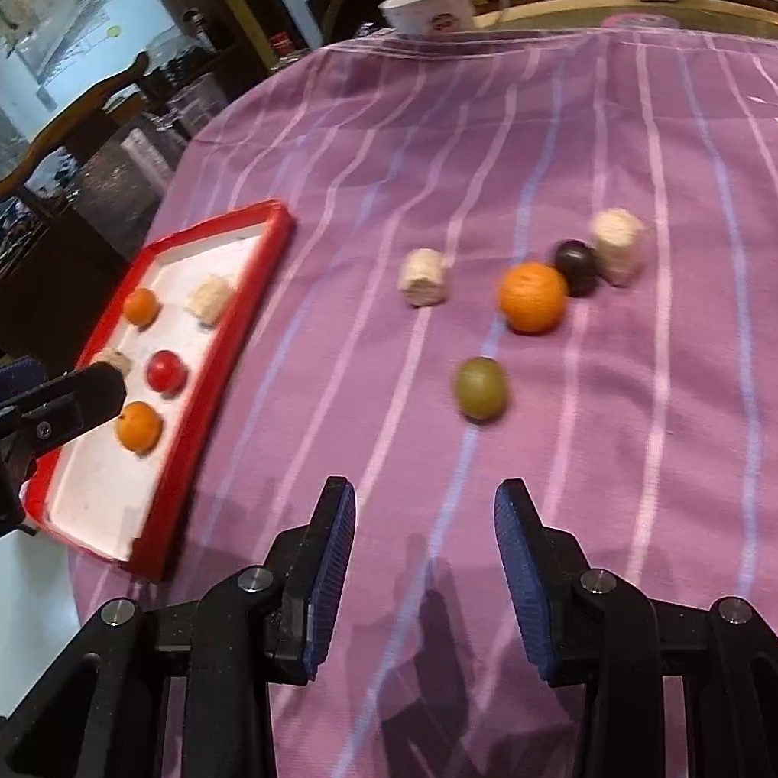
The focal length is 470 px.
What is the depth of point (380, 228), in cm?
31.1
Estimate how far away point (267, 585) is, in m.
0.075
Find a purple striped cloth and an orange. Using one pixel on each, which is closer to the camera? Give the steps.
Purple striped cloth: at (731, 494), depth ≈ 15.2 cm
Orange: at (532, 294), depth ≈ 21.4 cm
Compare the depths: 15.2 < 21.4
Closer to the camera: purple striped cloth
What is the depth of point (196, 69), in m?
1.190
